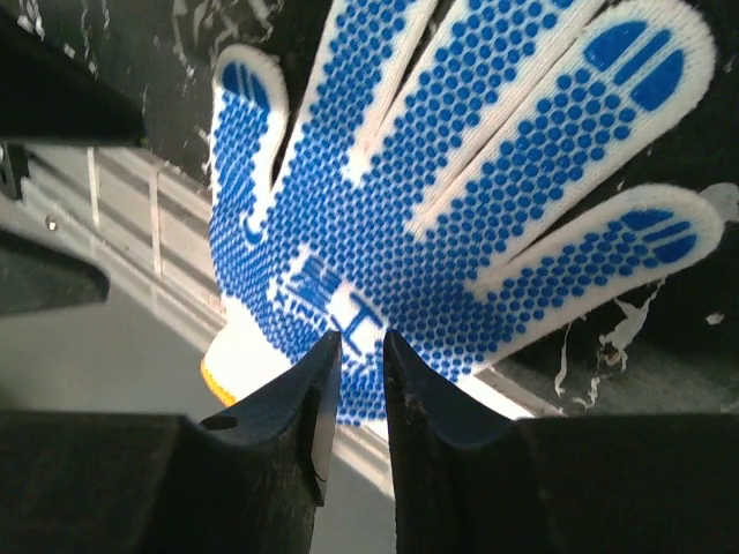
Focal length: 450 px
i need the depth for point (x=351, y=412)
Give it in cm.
Roughly 18.4 centimetres.
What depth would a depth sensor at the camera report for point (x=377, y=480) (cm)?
Roughly 21.5 centimetres.
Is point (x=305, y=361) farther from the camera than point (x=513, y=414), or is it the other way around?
Point (x=513, y=414).
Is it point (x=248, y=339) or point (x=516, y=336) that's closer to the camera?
Point (x=516, y=336).
